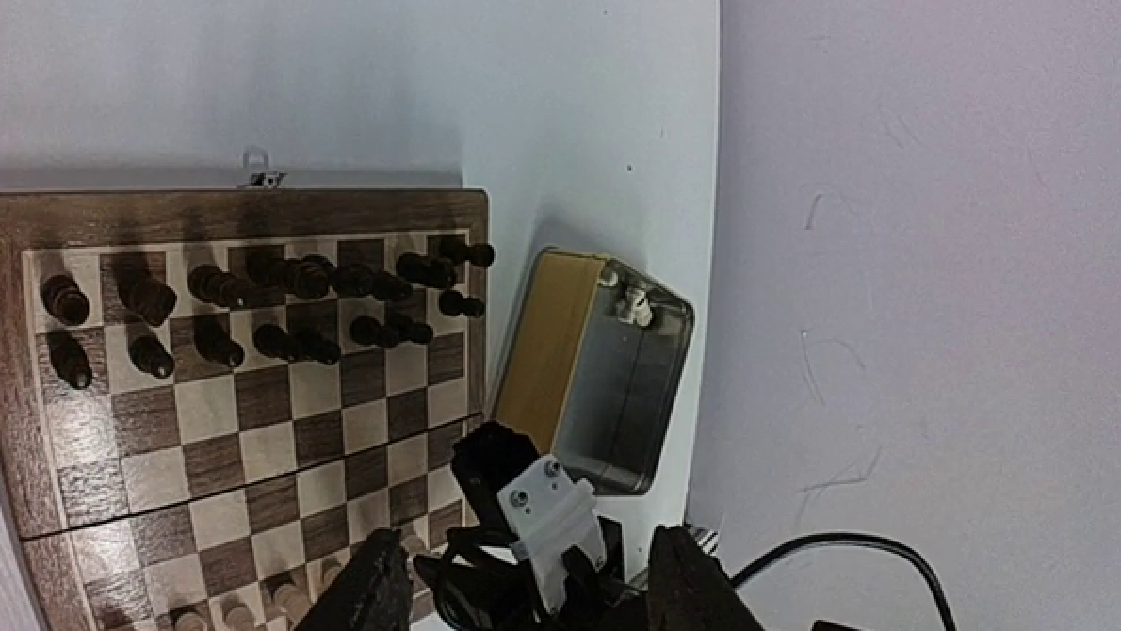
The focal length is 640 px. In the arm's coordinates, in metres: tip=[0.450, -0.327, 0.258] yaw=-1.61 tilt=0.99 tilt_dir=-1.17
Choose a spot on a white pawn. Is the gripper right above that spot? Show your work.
White pawn: at (240, 620)
Going straight down, the gripper lands at: (102, 330)
Gap right in the picture ≈ 0.042 m
Gap up in the picture ≈ -0.165 m
Picture right, in the arm's axes = (cos(yaw), sin(yaw)) = (cos(-1.61), sin(-1.61)) = (-0.039, -0.999)
Picture up, in the arm's axes = (-sin(yaw), cos(yaw)) = (0.999, -0.039)
Move = gap right × picture right + gap up × picture up = 0.042 × (-0.039, -0.999) + (-0.165) × (0.999, -0.039) = (-0.166, -0.036) m
Target = tip + move = (0.450, -0.327) + (-0.166, -0.036) = (0.284, -0.363) m
Length of the move = √((-0.166)² + (-0.036)²) = 0.170 m
Lined up (within 0.02 m)? 0.170 ≥ 0.02, so no
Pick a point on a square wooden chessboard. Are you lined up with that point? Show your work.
Square wooden chessboard: at (210, 485)
Going straight down, the gripper lands at: (102, 330)
Gap right in the picture ≈ 0.041 m
Gap up in the picture ≈ -0.082 m
Picture right, in the arm's axes = (cos(yaw), sin(yaw)) = (cos(-1.61), sin(-1.61)) = (-0.039, -0.999)
Picture up, in the arm's axes = (-sin(yaw), cos(yaw)) = (0.999, -0.039)
Move = gap right × picture right + gap up × picture up = 0.041 × (-0.039, -0.999) + (-0.082) × (0.999, -0.039) = (-0.084, -0.038) m
Target = tip + move = (0.450, -0.327) + (-0.084, -0.038) = (0.366, -0.365) m
Length of the move = √((-0.084)² + (-0.038)²) = 0.092 m
Lined up (within 0.02 m)? 0.092 ≥ 0.02, so no
